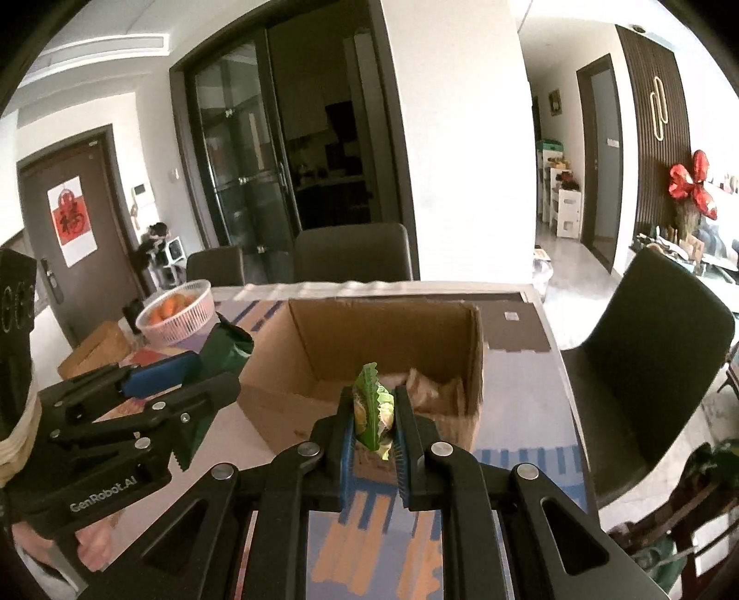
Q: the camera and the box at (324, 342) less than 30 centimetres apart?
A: No.
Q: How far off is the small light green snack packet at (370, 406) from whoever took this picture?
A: 9 centimetres.
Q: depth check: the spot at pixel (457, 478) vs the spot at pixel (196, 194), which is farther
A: The spot at pixel (196, 194).
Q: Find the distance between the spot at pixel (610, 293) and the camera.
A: 175 centimetres.
